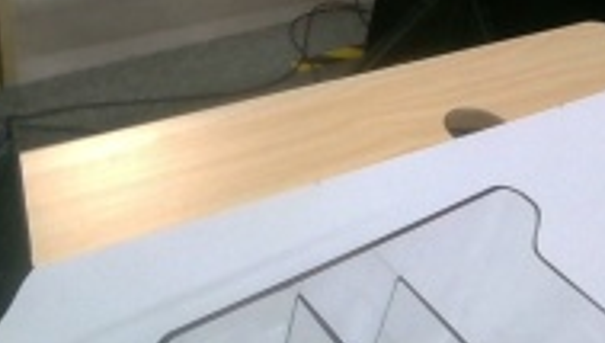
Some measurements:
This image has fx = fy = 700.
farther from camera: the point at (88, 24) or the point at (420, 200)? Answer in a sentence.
Between the point at (420, 200) and the point at (88, 24), the one that lies farther from the camera is the point at (88, 24).
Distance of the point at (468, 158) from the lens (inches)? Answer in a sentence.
The point at (468, 158) is at a depth of 16 in.
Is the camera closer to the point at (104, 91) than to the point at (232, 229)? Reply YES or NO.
NO.
